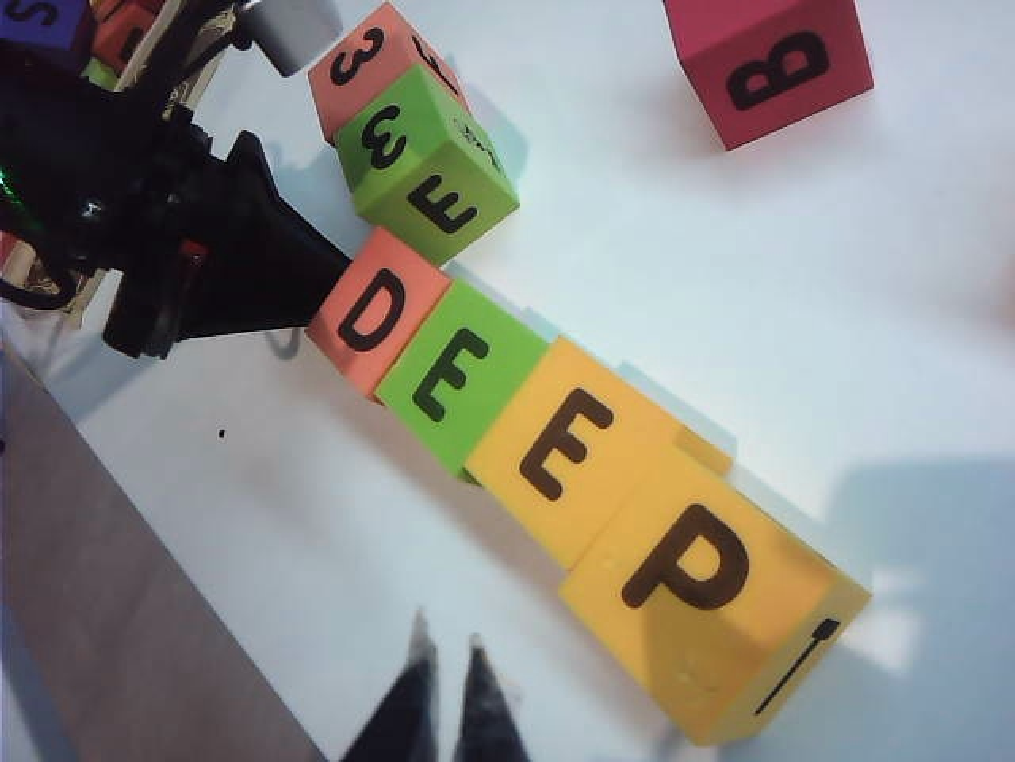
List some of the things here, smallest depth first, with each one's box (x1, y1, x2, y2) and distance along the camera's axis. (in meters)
- yellow letter block: [560, 448, 869, 745], 0.169 m
- yellow letter block: [466, 338, 731, 568], 0.202 m
- red letter block: [665, 0, 874, 149], 0.229 m
- green letter block: [376, 281, 547, 478], 0.234 m
- green letter block: [335, 64, 519, 267], 0.277 m
- red letter block: [308, 3, 468, 143], 0.313 m
- red letter block: [92, 0, 155, 75], 0.493 m

